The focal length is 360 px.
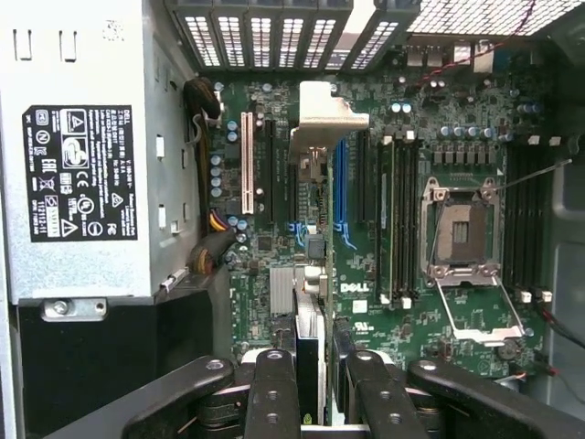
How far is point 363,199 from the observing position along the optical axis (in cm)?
32.1

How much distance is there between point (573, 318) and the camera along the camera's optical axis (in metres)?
0.320

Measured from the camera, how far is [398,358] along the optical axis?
0.341 meters

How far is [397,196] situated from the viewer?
32.6 cm

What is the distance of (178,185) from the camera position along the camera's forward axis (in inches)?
9.53

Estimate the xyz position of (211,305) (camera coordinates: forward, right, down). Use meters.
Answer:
(0.211, -0.047, 0.047)

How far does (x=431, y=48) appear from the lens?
30.7cm

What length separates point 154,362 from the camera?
177mm

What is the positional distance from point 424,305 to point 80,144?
30.5 centimetres

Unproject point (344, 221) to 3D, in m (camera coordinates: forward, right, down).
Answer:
(0.321, 0.047, -0.002)

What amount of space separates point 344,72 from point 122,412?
1.006 feet

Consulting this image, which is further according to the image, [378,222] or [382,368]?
[378,222]

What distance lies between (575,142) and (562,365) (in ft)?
0.672

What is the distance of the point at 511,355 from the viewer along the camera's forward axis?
13.58 inches

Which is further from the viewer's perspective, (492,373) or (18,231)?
(492,373)

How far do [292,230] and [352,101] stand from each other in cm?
12.7

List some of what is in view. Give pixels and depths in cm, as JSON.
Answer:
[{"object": "motherboard", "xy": [362, 289], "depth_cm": 33.3}, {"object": "black label", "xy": [79, 185], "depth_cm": 17.0}, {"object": "power supply", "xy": [81, 145], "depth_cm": 16.9}]

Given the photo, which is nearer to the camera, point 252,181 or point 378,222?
point 252,181
